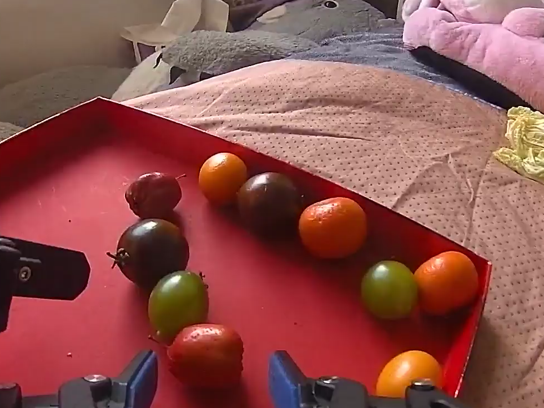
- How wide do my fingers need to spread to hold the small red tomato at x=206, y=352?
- 32 mm
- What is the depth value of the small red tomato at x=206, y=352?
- 163 mm
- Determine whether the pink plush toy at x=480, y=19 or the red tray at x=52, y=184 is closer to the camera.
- the red tray
